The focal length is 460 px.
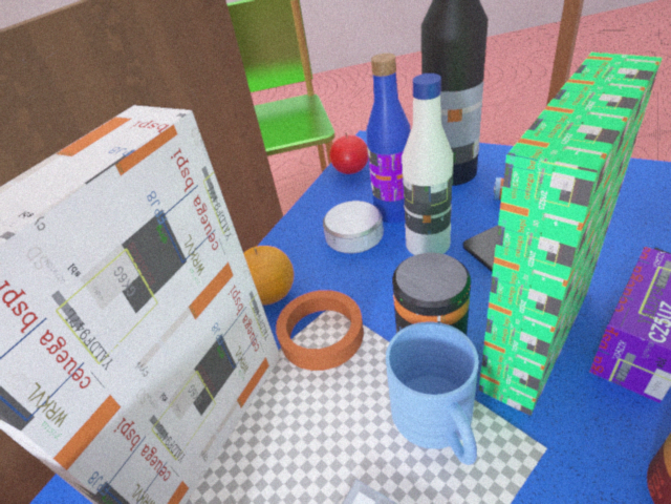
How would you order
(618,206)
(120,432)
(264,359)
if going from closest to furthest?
(120,432) < (264,359) < (618,206)

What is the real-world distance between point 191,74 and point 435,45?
46.8 centimetres

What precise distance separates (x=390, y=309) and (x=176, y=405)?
274mm

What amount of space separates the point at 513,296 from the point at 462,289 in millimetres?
66

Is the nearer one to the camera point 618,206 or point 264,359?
point 264,359

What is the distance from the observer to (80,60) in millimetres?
658

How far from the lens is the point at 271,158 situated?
2521 mm

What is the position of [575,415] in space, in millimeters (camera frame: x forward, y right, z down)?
(430, 225, 153)

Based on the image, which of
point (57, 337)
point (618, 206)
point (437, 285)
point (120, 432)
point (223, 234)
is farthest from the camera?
point (618, 206)

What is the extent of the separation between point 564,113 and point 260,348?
349 mm

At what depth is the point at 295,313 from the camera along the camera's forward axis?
551mm

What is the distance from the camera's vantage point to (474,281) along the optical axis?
22.58 inches

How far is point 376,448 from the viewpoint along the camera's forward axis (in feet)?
1.412

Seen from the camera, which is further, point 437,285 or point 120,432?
point 437,285

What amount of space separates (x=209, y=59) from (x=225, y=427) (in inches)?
27.59

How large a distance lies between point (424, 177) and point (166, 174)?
0.311 meters

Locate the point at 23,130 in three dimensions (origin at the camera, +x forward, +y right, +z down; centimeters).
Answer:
(61.0, -41.5, -16.1)

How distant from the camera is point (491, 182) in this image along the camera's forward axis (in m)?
0.728

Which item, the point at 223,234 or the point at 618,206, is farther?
the point at 618,206

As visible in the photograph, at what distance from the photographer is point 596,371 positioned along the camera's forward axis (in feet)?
1.489

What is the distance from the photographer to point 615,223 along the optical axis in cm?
61.8

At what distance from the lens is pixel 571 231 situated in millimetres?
292

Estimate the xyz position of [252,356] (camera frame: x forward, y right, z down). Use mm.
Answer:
(470, -85, 107)
